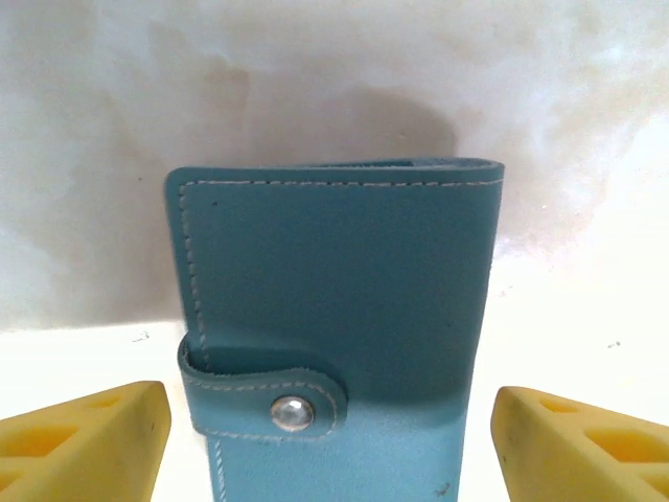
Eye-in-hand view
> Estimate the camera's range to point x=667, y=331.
12.7 cm
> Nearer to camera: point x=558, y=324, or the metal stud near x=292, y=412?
the metal stud near x=292, y=412
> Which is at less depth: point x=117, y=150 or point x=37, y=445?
point x=37, y=445
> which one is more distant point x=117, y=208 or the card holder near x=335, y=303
point x=117, y=208
